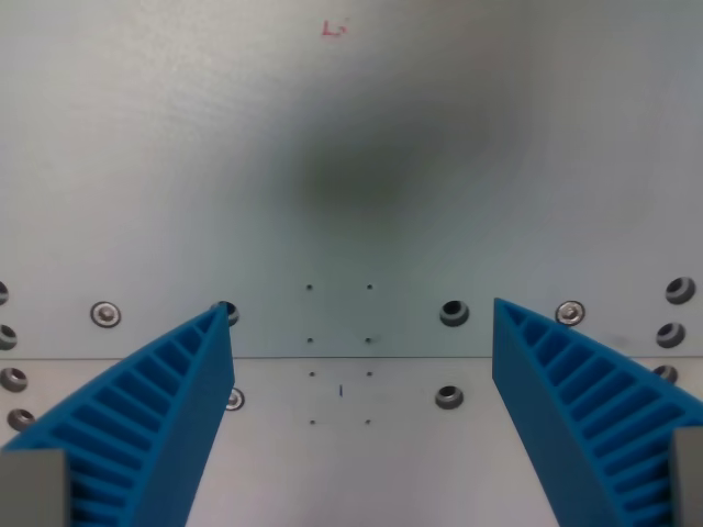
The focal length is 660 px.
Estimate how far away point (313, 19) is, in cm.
34.4
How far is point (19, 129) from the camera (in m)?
0.365
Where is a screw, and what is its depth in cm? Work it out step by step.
Location: (448, 396)
Opposite edges: (435, 397), (462, 397)
Span in the image = 462 - 435 = 27 px
True span ≈ 1.8 cm
Distance = focal length · true span / span in the image = 660 · 1.8 / 27 = 44.0 cm
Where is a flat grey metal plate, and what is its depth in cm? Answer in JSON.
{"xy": [363, 132], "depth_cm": 36.8}
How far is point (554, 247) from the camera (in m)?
0.397
